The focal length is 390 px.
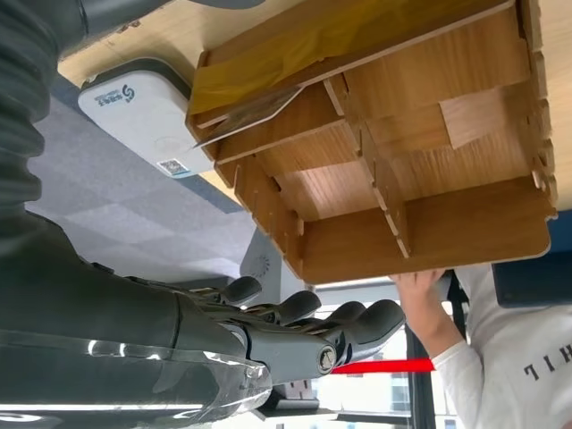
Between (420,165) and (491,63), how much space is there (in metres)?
0.10

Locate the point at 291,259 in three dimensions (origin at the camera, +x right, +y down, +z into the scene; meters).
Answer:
(0.006, 0.040, 0.339)

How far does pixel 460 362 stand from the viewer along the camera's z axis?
83.4 cm

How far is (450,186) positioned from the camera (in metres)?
0.29

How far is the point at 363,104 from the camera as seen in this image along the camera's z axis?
23.7cm

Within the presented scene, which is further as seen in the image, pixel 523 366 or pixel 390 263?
pixel 523 366

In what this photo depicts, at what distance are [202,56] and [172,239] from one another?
2597mm

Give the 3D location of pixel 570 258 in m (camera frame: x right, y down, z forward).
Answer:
(0.363, 0.056, 0.472)

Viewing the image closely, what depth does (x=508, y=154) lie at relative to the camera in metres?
0.26

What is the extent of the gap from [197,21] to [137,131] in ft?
0.35

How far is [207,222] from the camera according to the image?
2.47 meters

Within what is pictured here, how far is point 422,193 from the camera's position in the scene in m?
0.30

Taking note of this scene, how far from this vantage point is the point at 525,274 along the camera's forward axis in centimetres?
47.6

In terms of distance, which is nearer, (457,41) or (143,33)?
(457,41)

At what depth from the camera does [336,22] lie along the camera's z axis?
0.714 feet

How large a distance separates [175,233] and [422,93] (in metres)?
2.58

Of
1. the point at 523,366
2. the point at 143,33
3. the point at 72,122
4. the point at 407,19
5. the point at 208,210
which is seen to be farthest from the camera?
the point at 208,210
